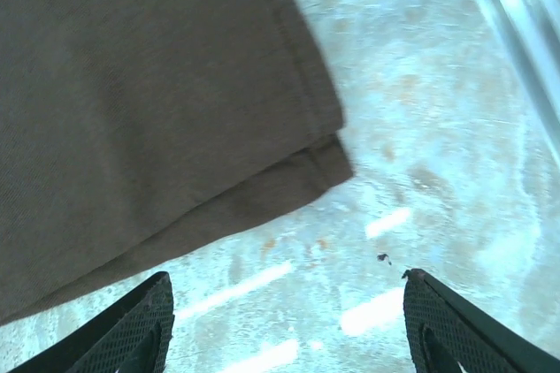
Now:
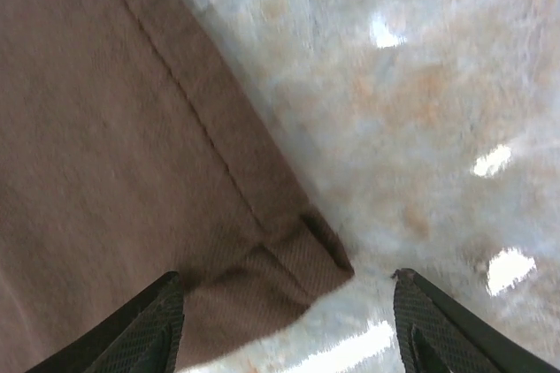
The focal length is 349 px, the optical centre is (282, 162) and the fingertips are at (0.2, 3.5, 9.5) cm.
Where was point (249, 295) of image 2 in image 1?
[291, 179]
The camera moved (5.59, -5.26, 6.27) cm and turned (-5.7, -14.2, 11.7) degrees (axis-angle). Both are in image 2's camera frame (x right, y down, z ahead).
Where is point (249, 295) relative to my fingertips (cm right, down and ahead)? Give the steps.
Same point in image 1: (291, 179)
Lens distortion: small
With the camera's turn undone = (291, 179) rotated by (5.7, 14.2, -11.7) degrees = (379, 133)
Parallax in y = 133 - 295 = -162 px
Pixels from centre = 133 - 162 = -29 px
Depth = (focal length * move down - pixels from centre * move ahead) / parallax = (349 * (-5.26) - (-29) * 6.27) / (-162) = (-1835.74 - (-181.83)) / (-162) = -1653.91 / (-162) = 10.2 cm
Right of the camera = (x - centre x) * depth / focal length = (249 - 282) * 10.2 / 349 = -1.0 cm
Down from the camera = (y - centre y) * depth / focal length = (295 - 162) * 10.2 / 349 = 3.9 cm
From the fingertips = (right, down, depth) - fingertips = (-1.0, 3.9, 10.2) - (0.2, 3.5, 9.5) = (-1.2, 0.4, 0.7) cm
Is that point where the fingertips would close? yes
